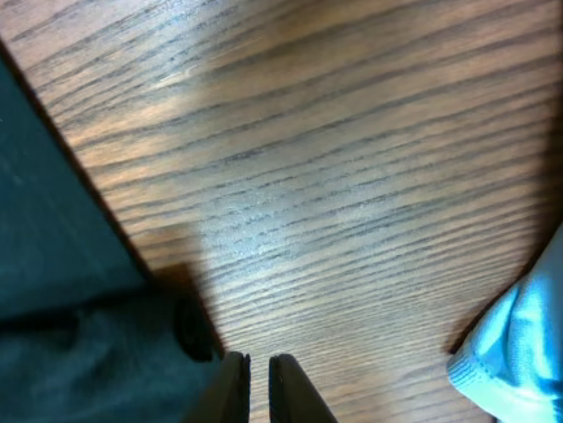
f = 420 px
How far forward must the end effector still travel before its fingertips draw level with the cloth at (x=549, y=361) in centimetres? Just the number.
5.7
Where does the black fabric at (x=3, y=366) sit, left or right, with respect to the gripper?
left
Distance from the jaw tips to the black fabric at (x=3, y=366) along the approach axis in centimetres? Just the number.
7.6
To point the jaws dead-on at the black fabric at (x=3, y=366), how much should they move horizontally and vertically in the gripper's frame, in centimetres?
left by 11.8, down by 7.1
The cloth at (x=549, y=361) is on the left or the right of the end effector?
right
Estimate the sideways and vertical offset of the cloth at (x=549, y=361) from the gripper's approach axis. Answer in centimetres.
right by 11.5, down by 4.8
